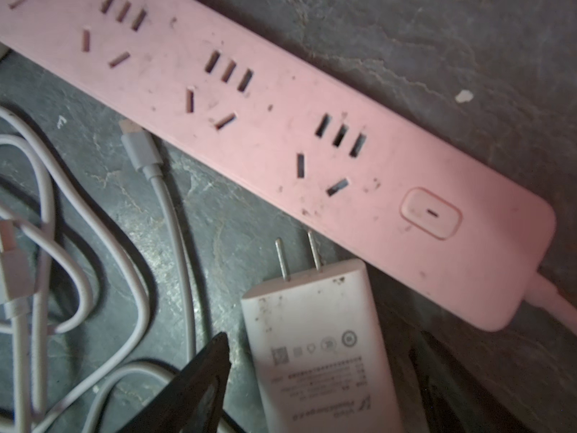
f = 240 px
What depth would a depth sensor at the camera report for the pink power strip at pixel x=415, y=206 in m? Answer: 0.079
What planar move lines the claw up with the pink power strip, no forward motion in m? Use signs: + is right and up. Answer: (+0.031, +0.054)
How far would my fingertips travel in a straight line to get to the white adapter at pixel x=326, y=386 in m? Answer: 0.015
